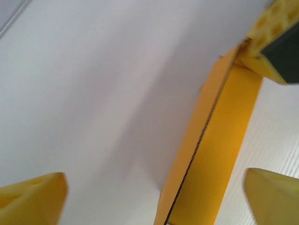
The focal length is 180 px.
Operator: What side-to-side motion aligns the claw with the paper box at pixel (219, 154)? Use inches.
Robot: 2.3 right
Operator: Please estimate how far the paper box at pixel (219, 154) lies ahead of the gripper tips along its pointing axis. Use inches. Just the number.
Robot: 2.2
